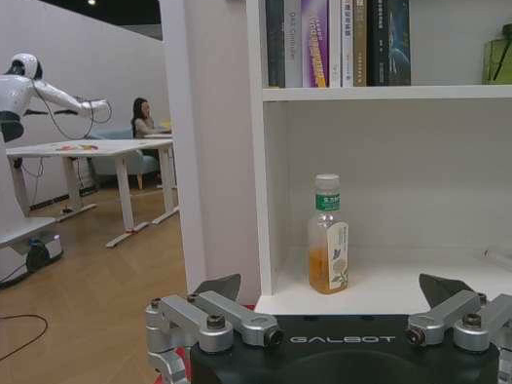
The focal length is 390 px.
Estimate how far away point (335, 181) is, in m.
0.544
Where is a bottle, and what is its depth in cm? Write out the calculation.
Location: (327, 232)
Edges: (309, 234), (347, 234)
Size in pixels = 347 − 309 = 38 px
Actual size ≈ 6.6 cm
Depth = focal length × actual size / size in pixels = 390 × 6.6 / 38 = 67.7 cm
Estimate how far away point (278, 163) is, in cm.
72.5
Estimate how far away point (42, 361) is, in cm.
168.0
